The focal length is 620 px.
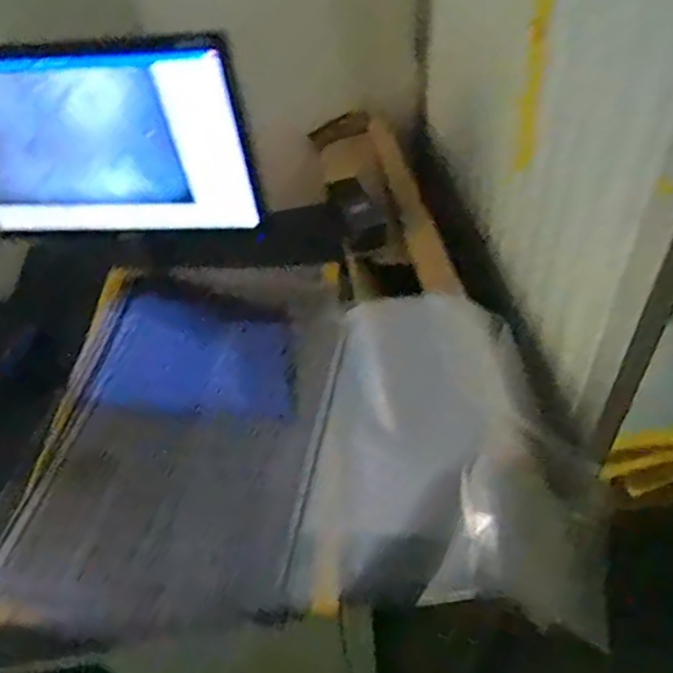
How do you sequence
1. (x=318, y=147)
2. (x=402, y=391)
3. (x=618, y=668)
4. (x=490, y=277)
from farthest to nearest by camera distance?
(x=318, y=147), (x=490, y=277), (x=402, y=391), (x=618, y=668)

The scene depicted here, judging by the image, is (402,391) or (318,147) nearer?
(402,391)

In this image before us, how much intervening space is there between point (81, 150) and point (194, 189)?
0.160 meters

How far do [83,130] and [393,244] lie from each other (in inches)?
18.74

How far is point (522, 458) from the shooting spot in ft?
2.351

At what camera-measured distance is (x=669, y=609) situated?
0.656 m

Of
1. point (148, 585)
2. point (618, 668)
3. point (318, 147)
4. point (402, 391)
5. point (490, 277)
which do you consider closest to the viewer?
point (618, 668)

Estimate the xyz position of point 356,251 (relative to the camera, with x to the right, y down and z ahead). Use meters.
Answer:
(0.032, -0.136, 0.988)

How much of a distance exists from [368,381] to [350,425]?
0.196 feet

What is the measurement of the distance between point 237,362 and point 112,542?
0.960 feet

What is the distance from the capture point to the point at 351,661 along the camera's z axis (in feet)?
2.004

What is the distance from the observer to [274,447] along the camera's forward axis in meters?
0.787

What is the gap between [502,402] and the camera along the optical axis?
755 millimetres

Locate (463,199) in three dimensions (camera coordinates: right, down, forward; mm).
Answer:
(253, -274, 1239)

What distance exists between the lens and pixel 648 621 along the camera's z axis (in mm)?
652

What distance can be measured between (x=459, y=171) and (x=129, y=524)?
2.858ft

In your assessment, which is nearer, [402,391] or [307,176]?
[402,391]

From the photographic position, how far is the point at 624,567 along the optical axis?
0.684m

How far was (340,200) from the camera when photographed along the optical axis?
97.0 centimetres

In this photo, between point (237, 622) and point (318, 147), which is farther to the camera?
point (318, 147)

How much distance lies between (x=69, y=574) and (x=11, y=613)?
6.4 cm

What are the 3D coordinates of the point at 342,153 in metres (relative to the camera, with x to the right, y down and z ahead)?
(0.013, -0.384, 1.301)

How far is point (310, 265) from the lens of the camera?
39.16 inches
